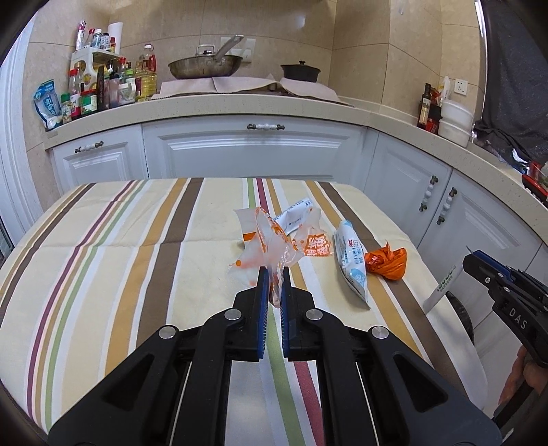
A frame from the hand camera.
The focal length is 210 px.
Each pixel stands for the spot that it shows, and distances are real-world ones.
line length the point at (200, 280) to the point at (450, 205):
24.9 inches
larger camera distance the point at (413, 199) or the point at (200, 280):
The point at (413, 199)
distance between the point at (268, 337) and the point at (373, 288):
5.5 inches
